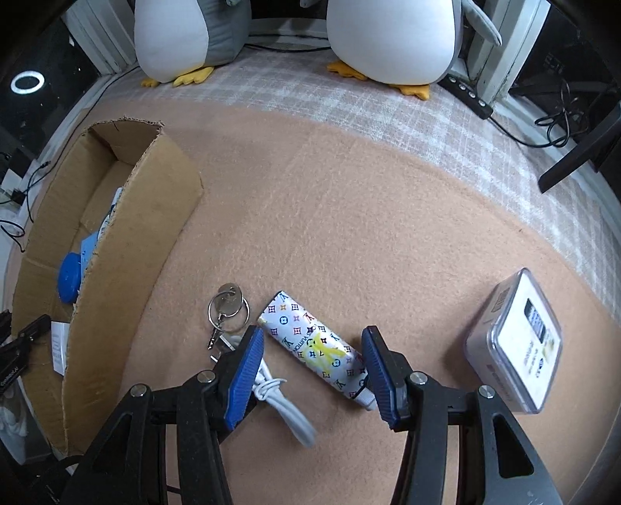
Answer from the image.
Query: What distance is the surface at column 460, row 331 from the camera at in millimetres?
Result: 124
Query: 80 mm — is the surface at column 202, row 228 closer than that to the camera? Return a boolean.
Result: false
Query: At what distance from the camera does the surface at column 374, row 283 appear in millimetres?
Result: 134
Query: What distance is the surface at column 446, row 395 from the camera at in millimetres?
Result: 63
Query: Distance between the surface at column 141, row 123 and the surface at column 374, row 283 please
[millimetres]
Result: 175
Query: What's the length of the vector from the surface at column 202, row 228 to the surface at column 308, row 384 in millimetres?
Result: 120
